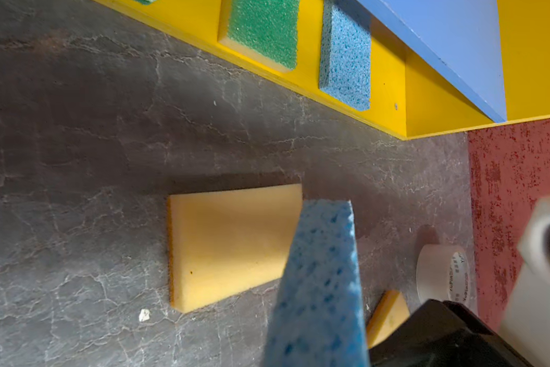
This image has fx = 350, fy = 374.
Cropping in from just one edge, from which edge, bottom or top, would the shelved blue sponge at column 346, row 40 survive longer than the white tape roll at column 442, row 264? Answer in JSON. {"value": "bottom"}
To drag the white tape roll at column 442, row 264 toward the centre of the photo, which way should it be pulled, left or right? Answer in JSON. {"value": "left"}
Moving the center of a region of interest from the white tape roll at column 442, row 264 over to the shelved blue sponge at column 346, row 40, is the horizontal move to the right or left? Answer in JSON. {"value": "left"}
